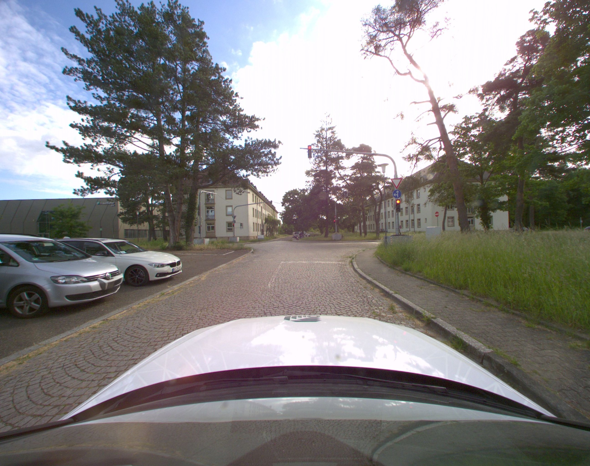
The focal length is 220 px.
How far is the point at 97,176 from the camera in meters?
13.7

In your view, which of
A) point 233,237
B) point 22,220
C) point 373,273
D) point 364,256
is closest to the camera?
point 373,273

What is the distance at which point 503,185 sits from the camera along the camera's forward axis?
2228 centimetres

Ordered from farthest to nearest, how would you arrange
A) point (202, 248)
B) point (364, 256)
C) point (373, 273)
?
point (202, 248)
point (364, 256)
point (373, 273)

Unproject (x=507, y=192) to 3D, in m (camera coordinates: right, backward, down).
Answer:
(21.82, -23.08, -4.02)

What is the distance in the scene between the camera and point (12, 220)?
1884 inches

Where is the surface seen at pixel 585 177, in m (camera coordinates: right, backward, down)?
(17.76, -13.71, -3.31)

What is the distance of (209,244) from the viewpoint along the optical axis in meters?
23.4

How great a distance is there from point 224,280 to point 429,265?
6461 millimetres

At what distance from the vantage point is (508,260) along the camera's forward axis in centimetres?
432

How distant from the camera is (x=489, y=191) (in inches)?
823

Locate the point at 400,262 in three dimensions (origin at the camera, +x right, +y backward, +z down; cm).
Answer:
(379, -827, 115)

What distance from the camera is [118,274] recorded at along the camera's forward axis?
5.38 metres

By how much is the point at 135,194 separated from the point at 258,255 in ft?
30.0

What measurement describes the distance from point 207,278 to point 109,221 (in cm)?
5516

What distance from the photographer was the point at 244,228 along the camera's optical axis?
47955 mm

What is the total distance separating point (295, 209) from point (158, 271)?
157ft

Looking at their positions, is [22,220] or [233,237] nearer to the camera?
[233,237]

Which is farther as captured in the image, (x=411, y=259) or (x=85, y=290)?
(x=411, y=259)

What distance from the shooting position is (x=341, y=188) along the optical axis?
3733cm

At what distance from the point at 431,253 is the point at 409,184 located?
1190cm

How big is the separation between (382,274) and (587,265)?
4.27 m
